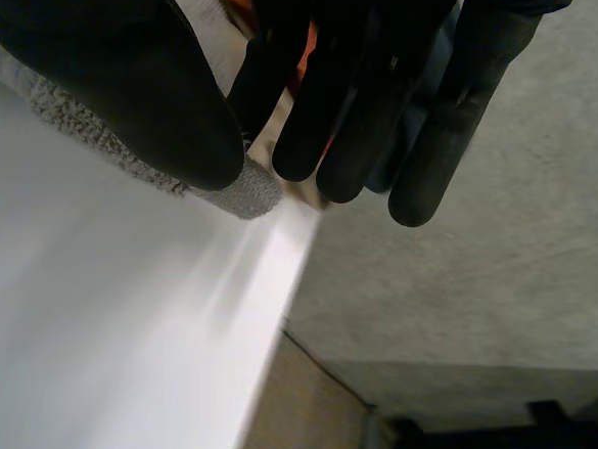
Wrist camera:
**Find the distance between the spot at (357, 285) and the camera.
A) 104.2 cm
B) 152.5 cm
C) 326.4 cm
D) 223.1 cm**
A

**What's the depth to the spot at (246, 267)?
A) 11.1 cm
B) 24.7 cm
C) 7.4 cm
D) 16.6 cm**
B

**From the camera, how far is the spot at (23, 356)?
A) 14.3 cm
B) 20.7 cm**
A

**What's the camera depth reading for the spot at (504, 323)?
A) 98.7 cm
B) 317.7 cm
C) 177.1 cm**
A

**How far apart, point to point, are the spot at (484, 197) and the spot at (23, 356)?
A) 326.0 cm
B) 160.3 cm
C) 662.9 cm
D) 78.8 cm**
D

**Range to the spot at (6, 151)?
A) 4.0 cm
B) 8.0 cm
C) 31.9 cm
D) 16.0 cm**
D

**How far is the spot at (484, 197) from me, looking through this camera?
A) 36.5 cm
B) 166.1 cm
C) 77.9 cm
D) 17.1 cm**
C

**Please report the distance between the lens and the spot at (311, 424).
A) 189.7 cm
B) 47.0 cm
C) 119.1 cm
D) 74.8 cm**
C

